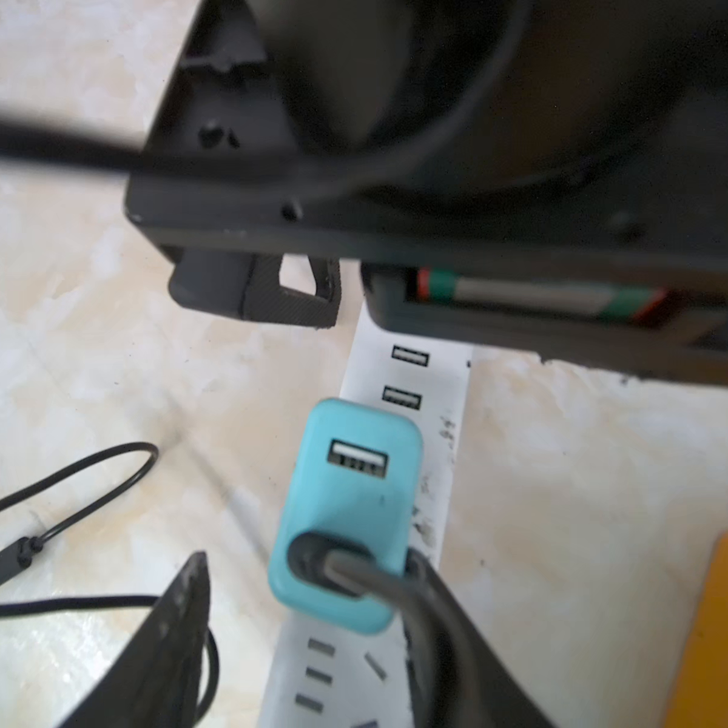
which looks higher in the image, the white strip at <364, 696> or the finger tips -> the finger tips
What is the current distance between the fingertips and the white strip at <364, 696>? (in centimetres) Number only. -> 4.2
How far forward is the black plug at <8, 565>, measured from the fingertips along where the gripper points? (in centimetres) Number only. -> 3.6
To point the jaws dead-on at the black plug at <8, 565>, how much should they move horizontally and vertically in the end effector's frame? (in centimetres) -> left: 10.8, then down: 4.4
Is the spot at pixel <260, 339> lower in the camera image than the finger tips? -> no
